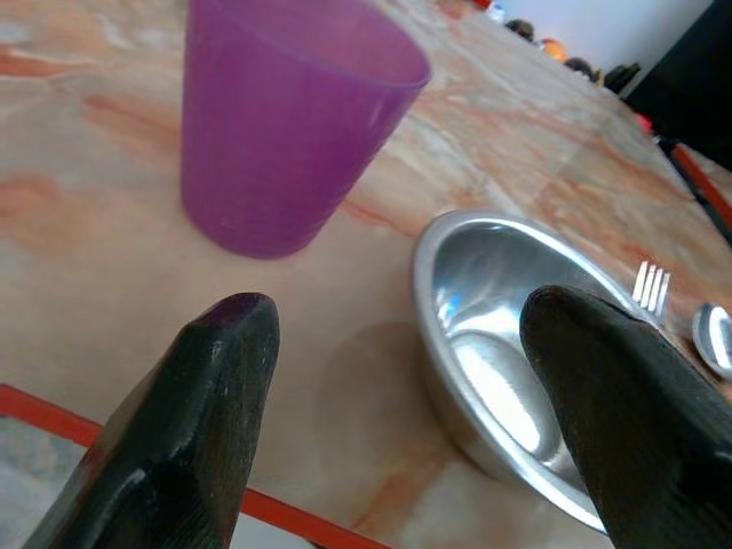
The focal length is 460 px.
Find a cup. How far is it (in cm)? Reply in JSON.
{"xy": [287, 120], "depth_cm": 11.8}
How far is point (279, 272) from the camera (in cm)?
16.9
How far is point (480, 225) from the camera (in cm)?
17.4
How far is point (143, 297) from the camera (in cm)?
13.8
